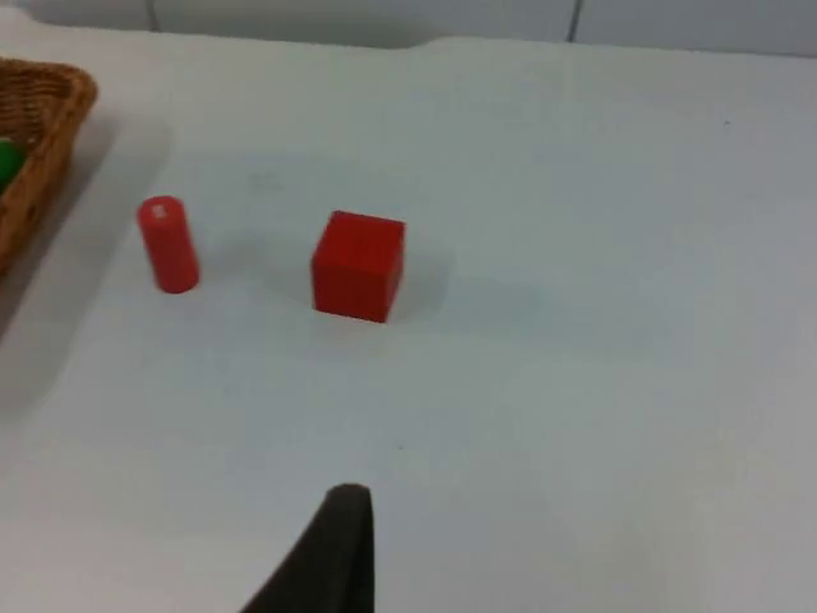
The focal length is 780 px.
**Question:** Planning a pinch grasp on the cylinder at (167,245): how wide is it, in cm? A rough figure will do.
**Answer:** 3 centimetres

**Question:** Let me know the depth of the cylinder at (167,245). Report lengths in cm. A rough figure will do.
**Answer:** 49 centimetres

